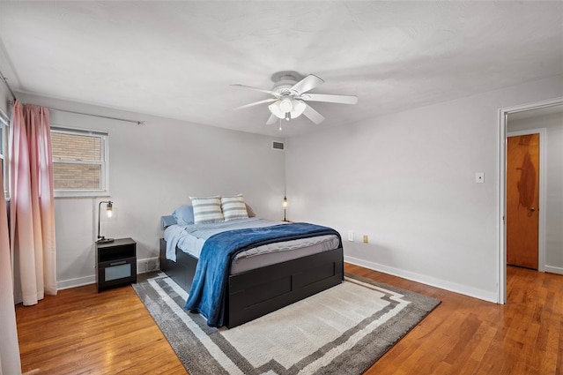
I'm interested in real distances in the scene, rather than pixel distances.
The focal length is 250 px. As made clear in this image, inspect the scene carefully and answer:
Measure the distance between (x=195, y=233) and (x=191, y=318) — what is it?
96cm

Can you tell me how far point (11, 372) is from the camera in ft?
4.84

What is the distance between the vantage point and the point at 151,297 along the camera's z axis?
282 cm

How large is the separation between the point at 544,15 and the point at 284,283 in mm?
2818

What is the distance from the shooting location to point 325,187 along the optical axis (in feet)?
15.2

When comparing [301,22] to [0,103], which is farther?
[0,103]

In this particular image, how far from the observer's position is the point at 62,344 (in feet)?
6.63

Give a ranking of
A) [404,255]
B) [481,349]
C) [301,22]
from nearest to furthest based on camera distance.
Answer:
[301,22], [481,349], [404,255]

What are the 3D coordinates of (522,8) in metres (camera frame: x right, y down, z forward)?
(1.44, -1.07, 1.51)

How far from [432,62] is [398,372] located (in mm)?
2441

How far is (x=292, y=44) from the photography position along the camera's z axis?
1871 millimetres

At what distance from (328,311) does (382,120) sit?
2749 mm

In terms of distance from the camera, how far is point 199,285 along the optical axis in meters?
2.46

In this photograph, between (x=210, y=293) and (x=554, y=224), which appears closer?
(x=210, y=293)

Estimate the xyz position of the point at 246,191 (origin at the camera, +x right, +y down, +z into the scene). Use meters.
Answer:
(-0.69, 0.09, 4.89)

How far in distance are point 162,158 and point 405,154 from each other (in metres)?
3.61

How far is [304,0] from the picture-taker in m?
1.44

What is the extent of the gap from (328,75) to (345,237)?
2.79 metres

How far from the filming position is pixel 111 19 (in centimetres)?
162

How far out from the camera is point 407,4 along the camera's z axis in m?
1.48

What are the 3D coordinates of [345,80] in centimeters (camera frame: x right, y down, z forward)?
(64, -107, 252)

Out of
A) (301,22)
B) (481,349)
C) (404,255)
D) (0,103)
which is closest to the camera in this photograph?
(301,22)

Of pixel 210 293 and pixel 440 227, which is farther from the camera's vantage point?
pixel 440 227
